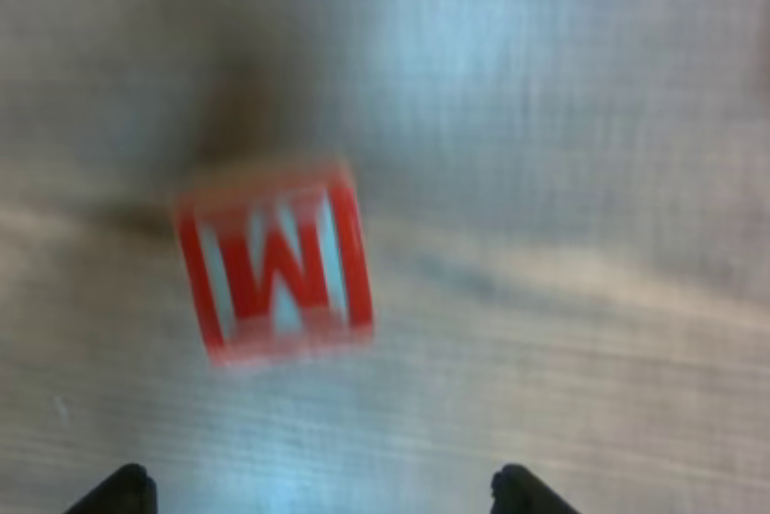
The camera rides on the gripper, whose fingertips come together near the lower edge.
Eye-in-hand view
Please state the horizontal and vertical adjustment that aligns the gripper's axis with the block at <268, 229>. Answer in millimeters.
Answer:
7 left, 36 up
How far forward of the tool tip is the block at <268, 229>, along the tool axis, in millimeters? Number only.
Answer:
23
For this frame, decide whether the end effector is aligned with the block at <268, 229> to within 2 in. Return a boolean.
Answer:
true
